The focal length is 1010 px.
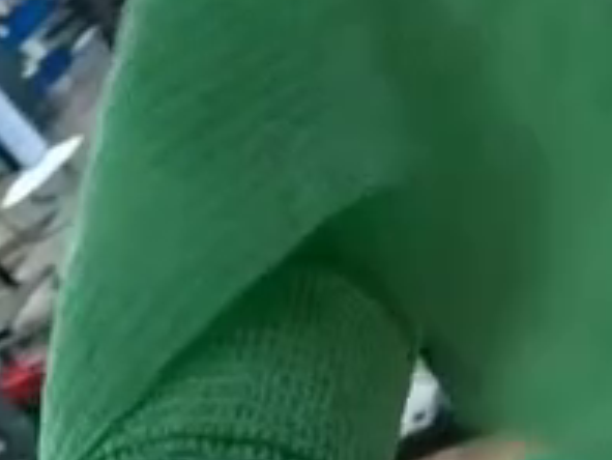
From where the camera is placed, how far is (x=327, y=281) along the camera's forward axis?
4.35 inches

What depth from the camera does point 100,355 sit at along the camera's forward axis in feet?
0.324

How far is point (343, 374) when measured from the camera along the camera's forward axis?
10.1 centimetres

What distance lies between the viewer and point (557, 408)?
0.430ft

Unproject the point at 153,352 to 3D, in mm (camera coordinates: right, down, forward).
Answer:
(-15, 12, 98)

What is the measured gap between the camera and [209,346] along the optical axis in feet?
0.328

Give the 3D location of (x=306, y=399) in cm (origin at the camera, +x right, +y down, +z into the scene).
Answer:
(0.0, 1.6, 9.6)

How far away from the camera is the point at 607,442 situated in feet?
0.435

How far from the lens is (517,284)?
0.129 metres

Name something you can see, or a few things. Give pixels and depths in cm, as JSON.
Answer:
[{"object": "tight roll", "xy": [231, 436], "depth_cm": 9.0}]

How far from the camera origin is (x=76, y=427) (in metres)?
0.096
